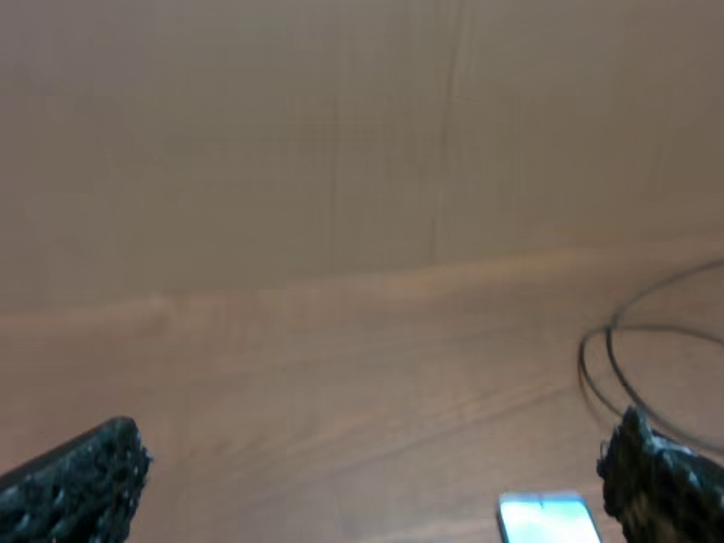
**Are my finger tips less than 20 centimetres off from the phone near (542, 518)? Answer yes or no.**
no

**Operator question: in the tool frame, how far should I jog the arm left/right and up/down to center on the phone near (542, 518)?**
right 12.9 centimetres; down 28.2 centimetres

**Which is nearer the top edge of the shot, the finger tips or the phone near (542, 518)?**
the finger tips

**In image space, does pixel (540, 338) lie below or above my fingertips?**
above

